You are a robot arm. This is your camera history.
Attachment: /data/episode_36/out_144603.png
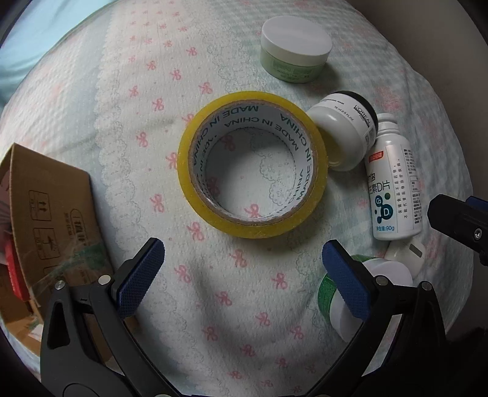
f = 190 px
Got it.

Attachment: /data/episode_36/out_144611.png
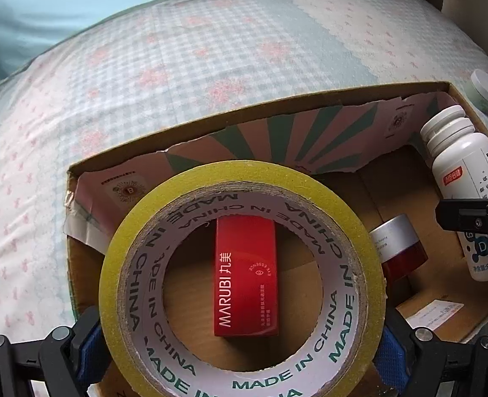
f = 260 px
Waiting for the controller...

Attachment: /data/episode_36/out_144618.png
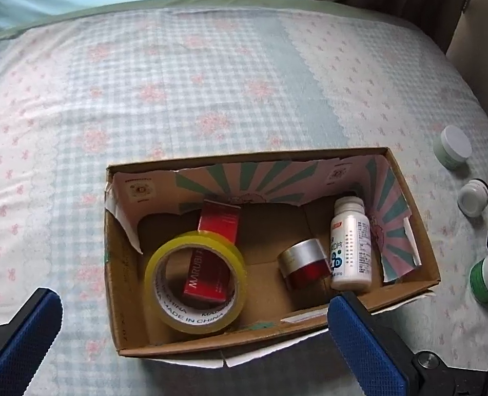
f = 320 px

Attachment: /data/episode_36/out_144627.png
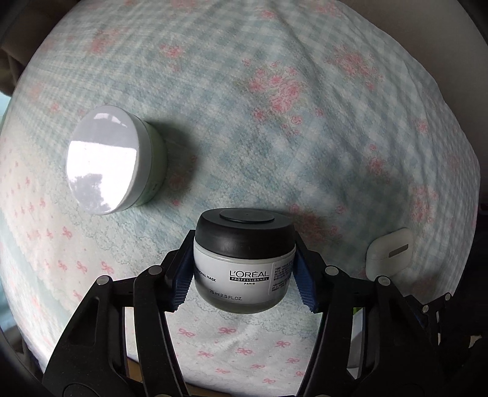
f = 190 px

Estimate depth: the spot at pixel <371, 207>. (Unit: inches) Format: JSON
{"value_in": 5.2}
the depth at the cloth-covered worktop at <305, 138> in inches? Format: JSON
{"value_in": 5.0}
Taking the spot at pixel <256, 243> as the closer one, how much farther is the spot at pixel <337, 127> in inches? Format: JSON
{"value_in": 2.1}
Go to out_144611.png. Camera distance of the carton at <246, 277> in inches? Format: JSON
{"value_in": 6.3}
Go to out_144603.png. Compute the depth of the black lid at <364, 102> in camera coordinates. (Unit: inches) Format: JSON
{"value_in": 4.2}
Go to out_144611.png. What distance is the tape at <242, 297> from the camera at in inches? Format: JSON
{"value_in": 6.1}
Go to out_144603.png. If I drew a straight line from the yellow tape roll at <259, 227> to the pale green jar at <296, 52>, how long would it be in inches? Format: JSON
{"value_in": 5.5}
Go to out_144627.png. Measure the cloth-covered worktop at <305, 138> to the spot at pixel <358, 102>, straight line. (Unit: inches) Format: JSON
{"value_in": 2.6}
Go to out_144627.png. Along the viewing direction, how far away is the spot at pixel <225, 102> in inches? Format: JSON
{"value_in": 4.9}
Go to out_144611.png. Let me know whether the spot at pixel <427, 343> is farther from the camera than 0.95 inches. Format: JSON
{"value": true}
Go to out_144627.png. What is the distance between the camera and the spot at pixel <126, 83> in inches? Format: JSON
{"value_in": 4.8}
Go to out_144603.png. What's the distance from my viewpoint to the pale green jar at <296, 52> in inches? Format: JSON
{"value_in": 4.8}
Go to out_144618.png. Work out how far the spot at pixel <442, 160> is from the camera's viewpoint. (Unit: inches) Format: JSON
{"value_in": 18.9}
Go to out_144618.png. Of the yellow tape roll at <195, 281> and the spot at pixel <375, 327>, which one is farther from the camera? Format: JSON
{"value": "yellow tape roll at <195, 281>"}
